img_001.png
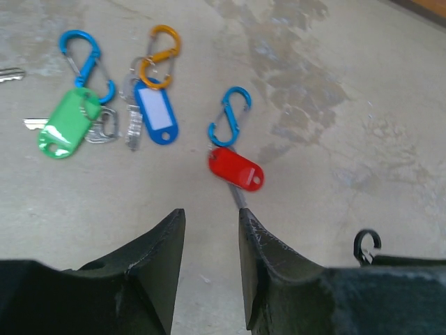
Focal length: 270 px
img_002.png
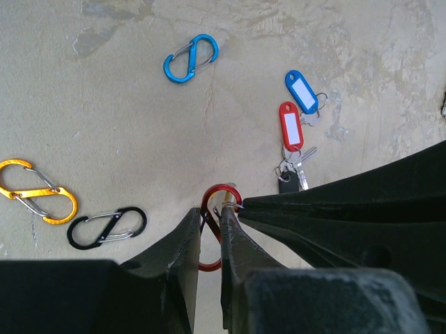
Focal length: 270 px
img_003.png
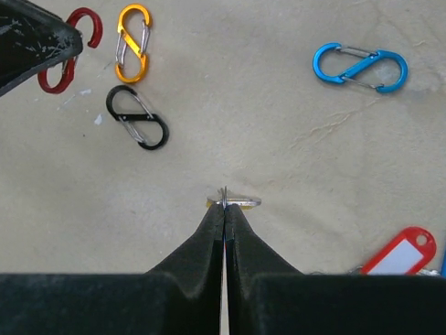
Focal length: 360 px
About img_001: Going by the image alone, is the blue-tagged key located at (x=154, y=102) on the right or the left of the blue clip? Right.
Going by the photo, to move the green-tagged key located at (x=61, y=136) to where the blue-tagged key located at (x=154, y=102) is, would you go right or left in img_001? Right.
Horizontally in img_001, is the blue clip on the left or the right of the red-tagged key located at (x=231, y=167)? Left.
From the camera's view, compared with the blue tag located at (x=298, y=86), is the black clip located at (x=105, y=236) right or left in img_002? Left.
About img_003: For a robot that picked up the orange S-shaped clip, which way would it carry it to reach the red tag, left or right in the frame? Right.
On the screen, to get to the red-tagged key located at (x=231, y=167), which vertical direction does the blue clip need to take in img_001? Down.
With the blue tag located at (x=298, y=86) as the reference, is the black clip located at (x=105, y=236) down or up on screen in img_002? Down.
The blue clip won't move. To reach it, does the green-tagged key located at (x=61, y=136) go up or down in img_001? Up.
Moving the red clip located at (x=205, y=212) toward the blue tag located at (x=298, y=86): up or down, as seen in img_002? Up.
